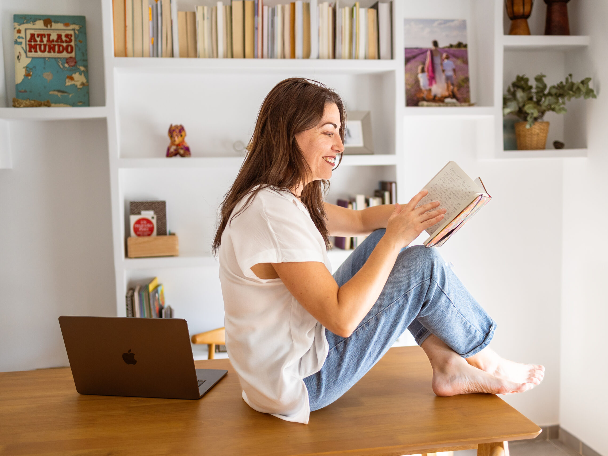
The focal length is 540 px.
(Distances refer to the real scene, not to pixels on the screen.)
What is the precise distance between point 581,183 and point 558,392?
1111 millimetres

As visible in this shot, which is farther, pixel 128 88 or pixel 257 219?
pixel 128 88

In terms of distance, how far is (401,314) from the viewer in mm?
1394

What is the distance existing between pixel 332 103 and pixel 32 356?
1.92m

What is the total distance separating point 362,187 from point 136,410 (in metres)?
1.55

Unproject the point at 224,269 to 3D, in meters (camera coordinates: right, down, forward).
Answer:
(-0.21, 0.11, 1.40)

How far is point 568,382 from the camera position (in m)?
2.75

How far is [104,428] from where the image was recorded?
1.40 m

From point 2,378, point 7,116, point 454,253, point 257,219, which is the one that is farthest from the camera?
point 454,253

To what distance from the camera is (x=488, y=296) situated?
2.77m

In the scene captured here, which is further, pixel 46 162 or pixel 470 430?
pixel 46 162

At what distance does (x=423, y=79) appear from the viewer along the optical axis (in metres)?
2.58

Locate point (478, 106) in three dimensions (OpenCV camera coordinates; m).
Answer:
(0.86, -0.60, 2.63)

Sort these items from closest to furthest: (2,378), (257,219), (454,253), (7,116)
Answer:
(257,219) < (2,378) < (7,116) < (454,253)

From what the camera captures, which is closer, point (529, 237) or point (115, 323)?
point (115, 323)

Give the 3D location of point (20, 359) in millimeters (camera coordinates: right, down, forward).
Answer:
(-1303, 605, 2516)

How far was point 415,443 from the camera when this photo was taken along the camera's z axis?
4.17ft

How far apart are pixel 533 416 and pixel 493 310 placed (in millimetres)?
603

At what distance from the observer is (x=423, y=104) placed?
2.53 metres

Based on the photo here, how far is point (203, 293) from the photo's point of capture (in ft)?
8.46

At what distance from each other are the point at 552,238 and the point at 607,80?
2.68ft

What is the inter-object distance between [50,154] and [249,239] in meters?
1.58

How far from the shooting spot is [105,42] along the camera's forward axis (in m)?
2.22
